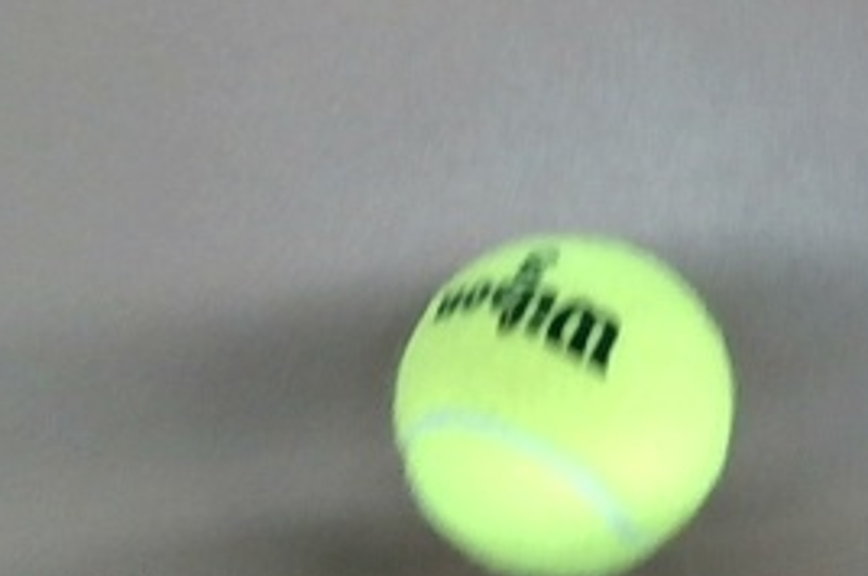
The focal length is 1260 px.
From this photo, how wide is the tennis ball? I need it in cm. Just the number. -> 7.2
